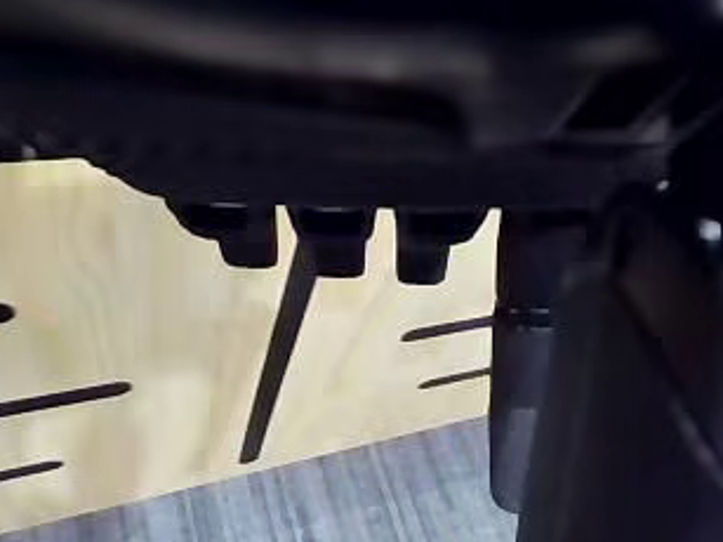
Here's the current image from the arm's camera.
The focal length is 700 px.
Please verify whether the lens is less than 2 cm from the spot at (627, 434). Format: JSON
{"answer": false}

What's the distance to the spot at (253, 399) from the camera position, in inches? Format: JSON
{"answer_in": 16.8}

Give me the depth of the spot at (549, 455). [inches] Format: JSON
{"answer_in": 2.3}

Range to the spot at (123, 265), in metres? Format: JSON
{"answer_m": 0.274}

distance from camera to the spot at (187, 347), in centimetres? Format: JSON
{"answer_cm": 34.3}

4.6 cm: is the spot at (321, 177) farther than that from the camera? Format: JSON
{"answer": true}

